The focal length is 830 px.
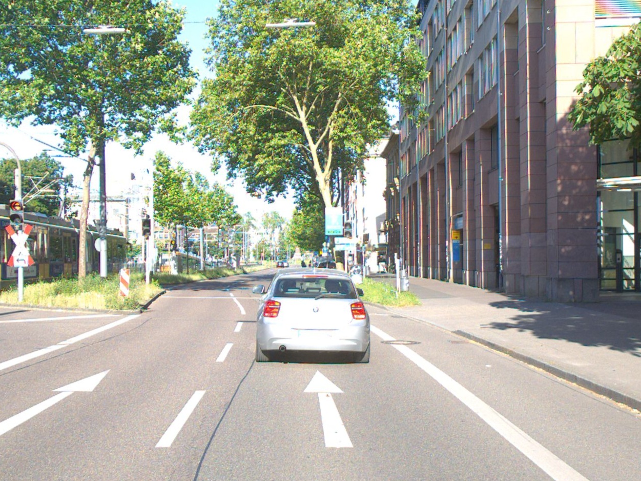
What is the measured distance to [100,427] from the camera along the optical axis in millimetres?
7651

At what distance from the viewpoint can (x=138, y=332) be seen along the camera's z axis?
18.2 meters

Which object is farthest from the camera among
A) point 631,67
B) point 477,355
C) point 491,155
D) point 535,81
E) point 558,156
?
point 491,155

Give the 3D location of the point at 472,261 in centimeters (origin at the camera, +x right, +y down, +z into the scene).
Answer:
(796, 106, 4313)

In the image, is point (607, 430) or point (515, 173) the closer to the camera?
point (607, 430)

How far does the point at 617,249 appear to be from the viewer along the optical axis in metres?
32.0

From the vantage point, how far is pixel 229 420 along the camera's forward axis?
8.07 meters

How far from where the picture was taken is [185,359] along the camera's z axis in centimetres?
1306

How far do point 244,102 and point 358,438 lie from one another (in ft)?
151

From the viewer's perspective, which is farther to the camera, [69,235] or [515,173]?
[69,235]

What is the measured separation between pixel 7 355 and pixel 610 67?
476 inches

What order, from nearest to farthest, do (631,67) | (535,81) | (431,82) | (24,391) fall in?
(24,391), (631,67), (535,81), (431,82)

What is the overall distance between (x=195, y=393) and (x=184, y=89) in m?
21.7

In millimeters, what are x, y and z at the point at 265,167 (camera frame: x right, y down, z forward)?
(-3912, -4889, 58916)

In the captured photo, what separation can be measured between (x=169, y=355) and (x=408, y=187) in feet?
199

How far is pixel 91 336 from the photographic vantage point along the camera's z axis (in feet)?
55.8

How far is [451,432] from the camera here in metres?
7.55

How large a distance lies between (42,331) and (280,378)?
8785mm

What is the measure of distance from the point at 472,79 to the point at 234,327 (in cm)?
2772

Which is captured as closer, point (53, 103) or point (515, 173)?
point (53, 103)

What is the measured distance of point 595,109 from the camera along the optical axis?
55.1 ft

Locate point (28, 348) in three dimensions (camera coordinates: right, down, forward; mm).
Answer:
(-5128, 1818, 14603)

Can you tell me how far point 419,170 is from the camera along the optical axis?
64.0 m
